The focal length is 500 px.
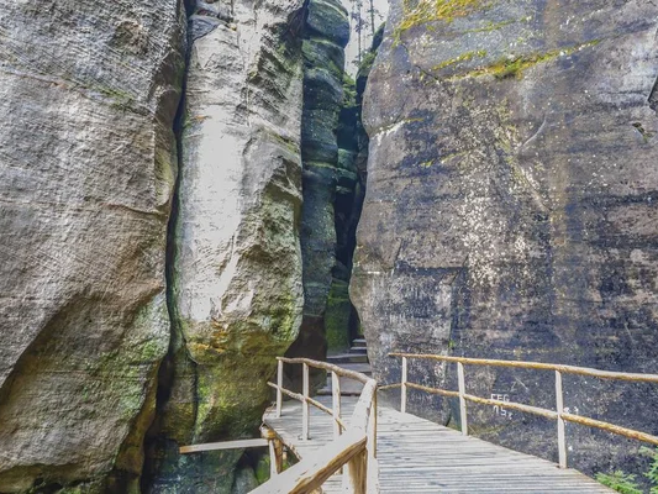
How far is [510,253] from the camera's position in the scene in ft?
19.4

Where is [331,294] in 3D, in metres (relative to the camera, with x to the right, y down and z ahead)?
(0.07, 1.26, 13.25)

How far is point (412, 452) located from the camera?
4.57 meters

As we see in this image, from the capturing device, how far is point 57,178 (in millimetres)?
5961

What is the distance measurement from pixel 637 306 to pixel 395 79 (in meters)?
4.63

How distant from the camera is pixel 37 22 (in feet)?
20.0

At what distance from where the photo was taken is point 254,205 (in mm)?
7355

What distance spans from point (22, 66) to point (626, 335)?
24.0 feet

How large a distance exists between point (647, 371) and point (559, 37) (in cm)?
405

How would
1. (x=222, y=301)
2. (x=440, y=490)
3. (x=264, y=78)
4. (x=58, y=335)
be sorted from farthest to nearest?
1. (x=264, y=78)
2. (x=222, y=301)
3. (x=58, y=335)
4. (x=440, y=490)

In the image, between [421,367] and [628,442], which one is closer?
[628,442]

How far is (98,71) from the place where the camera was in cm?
647

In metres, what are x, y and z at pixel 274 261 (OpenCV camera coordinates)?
(-0.82, 0.21, 7.56)

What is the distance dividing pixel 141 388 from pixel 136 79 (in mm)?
4101

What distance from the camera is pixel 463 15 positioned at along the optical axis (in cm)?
716

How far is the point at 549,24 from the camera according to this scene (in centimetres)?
628

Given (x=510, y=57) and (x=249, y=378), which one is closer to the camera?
(x=510, y=57)

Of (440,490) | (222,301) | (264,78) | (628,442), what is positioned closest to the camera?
(440,490)

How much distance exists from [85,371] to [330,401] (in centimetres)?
439

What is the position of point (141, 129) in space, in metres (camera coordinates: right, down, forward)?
(-2.50, -1.57, 6.72)

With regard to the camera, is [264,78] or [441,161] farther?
[264,78]

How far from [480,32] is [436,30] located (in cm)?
71

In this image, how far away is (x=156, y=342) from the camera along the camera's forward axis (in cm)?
663
